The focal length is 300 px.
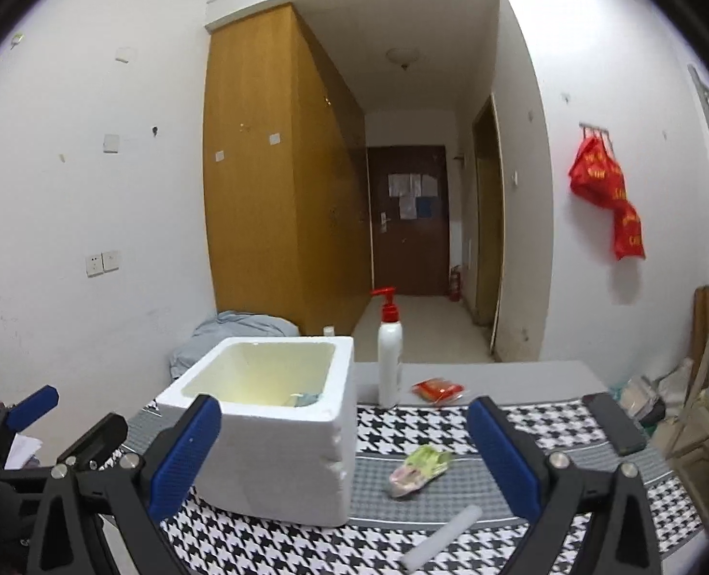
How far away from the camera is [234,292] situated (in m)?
1.627

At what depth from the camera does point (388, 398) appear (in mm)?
456

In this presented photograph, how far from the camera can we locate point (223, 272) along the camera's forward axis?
1.612 meters

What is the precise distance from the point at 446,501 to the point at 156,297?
1.417 metres

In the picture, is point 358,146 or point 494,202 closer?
point 494,202

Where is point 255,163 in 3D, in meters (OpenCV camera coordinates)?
(-0.519, -0.676, 1.424)

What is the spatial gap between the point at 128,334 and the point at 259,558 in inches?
47.37

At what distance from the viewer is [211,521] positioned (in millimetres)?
228

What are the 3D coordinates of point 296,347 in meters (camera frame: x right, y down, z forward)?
(-0.072, 0.074, 0.357)

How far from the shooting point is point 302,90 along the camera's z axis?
4.744ft

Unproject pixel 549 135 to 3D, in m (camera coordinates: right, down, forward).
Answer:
(0.904, -0.728, 1.017)

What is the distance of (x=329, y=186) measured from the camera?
204.1 cm

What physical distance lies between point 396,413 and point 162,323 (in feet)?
4.162

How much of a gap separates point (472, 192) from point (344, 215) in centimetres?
141.6

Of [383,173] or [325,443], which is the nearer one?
[325,443]

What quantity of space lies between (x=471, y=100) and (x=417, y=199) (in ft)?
5.210

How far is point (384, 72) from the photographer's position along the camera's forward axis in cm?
233.2

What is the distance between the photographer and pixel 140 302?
1079 millimetres

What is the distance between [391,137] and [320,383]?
3.882 meters

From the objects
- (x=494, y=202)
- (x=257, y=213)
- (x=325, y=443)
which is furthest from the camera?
(x=494, y=202)

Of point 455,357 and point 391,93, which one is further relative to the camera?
point 391,93

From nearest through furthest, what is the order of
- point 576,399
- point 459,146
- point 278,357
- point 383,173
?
point 278,357 → point 576,399 → point 459,146 → point 383,173

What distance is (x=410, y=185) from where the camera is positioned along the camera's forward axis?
3660 millimetres
